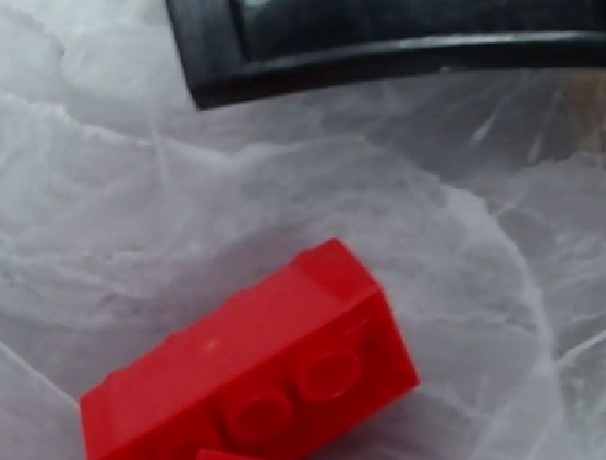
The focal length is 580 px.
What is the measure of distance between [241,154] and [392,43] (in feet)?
0.175

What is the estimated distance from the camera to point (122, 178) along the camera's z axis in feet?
0.525

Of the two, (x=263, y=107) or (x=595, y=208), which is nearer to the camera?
(x=595, y=208)

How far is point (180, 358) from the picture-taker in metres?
0.106

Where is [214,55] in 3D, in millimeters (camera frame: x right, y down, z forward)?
(-20, -40, 126)

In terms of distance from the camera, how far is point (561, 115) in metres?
0.149

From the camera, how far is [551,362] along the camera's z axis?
12.4 centimetres

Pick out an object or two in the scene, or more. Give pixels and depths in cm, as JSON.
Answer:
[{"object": "black open-top plastic bin", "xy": [429, 10], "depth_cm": 12.2}]

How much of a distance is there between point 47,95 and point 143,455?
0.134m

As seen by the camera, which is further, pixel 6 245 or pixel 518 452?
pixel 6 245

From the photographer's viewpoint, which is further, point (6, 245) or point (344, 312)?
point (6, 245)

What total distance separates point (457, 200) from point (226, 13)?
7.2cm

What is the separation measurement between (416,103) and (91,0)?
0.130 m

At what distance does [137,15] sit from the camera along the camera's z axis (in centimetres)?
18.7

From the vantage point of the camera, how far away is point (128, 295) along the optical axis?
0.145 m

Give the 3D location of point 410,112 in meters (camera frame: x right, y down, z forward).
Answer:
(0.029, -0.033, 0.155)

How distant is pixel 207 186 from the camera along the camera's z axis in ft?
0.506

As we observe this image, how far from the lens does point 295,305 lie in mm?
105
